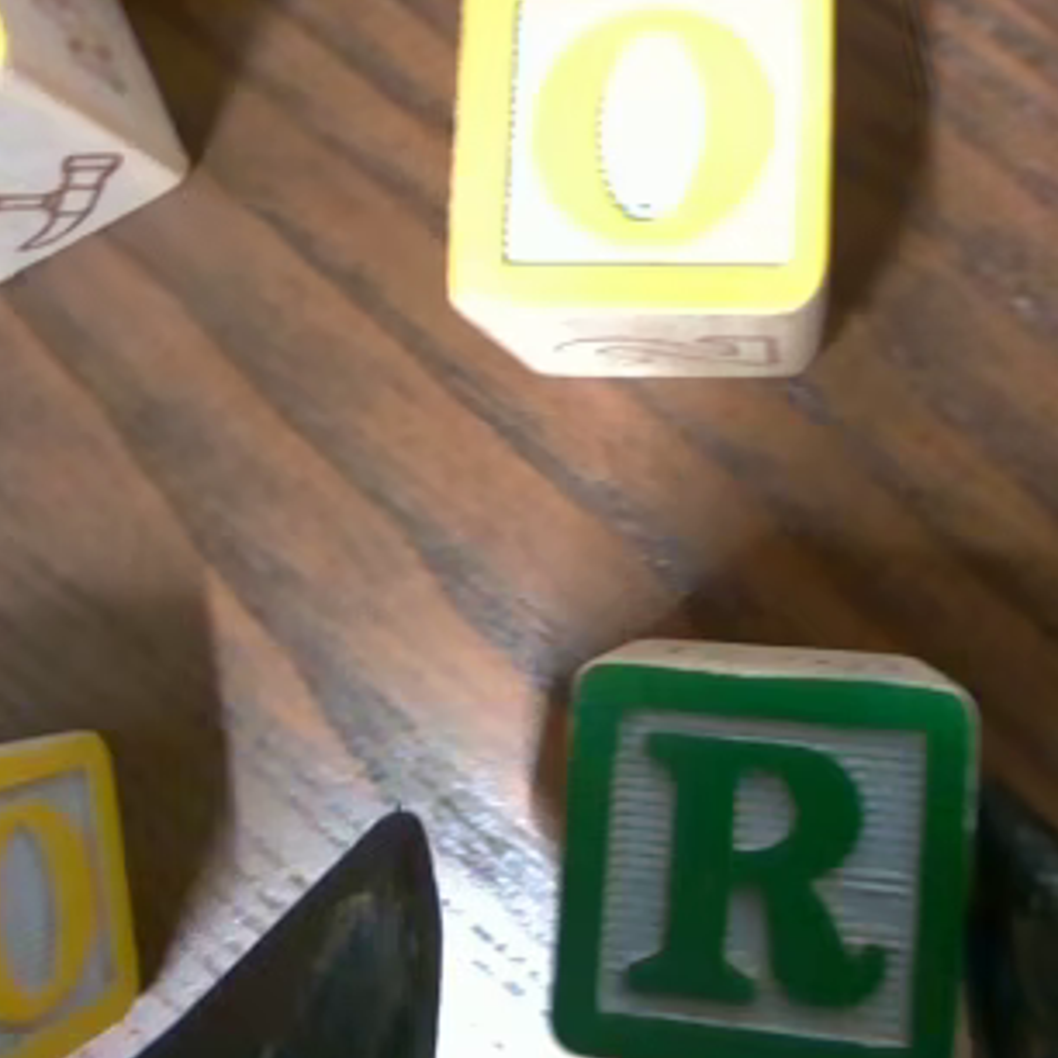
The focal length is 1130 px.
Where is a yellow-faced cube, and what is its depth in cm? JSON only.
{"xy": [644, 91], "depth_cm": 8.9}
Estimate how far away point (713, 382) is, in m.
0.116
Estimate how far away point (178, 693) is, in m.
0.120
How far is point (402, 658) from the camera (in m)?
0.117
